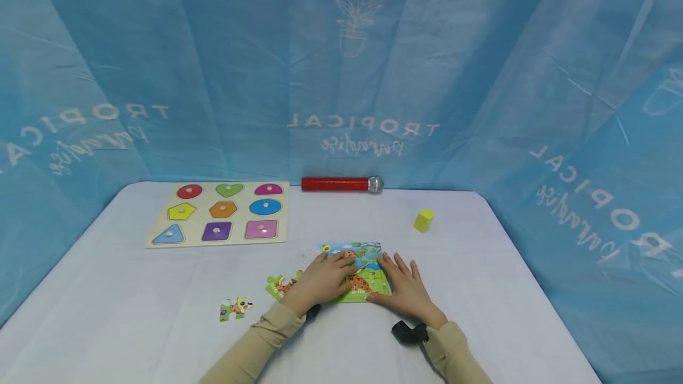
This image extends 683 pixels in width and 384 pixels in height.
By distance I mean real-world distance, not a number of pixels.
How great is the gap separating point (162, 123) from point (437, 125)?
64.2 cm

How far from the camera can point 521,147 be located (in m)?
0.63

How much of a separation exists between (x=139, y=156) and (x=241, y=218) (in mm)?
306

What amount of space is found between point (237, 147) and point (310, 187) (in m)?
0.21

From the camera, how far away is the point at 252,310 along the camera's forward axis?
0.48 metres

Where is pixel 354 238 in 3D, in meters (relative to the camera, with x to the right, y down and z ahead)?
(0.016, 0.128, 0.620)

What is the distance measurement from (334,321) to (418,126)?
1.655 ft

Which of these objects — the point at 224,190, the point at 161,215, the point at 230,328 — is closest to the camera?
the point at 230,328

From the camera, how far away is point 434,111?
24.02 inches

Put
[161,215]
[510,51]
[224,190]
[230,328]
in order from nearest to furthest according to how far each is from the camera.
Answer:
[230,328] → [510,51] → [161,215] → [224,190]

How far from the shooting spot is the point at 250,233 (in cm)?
59.6

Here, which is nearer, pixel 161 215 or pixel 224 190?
pixel 161 215

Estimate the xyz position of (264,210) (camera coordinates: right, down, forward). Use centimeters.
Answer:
(-20.8, 5.4, 65.0)

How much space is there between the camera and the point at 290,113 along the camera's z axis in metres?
0.59

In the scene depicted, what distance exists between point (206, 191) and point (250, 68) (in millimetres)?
364

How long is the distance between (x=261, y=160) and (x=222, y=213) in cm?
18.0

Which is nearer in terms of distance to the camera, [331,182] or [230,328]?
[230,328]

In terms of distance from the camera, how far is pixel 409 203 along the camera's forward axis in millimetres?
721

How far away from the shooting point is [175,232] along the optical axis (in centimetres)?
57.5

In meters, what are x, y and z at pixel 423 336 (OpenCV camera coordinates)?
(0.130, 0.279, 0.444)

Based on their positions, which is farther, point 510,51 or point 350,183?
point 350,183

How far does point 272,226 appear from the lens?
619mm

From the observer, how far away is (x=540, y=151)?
59.9 centimetres
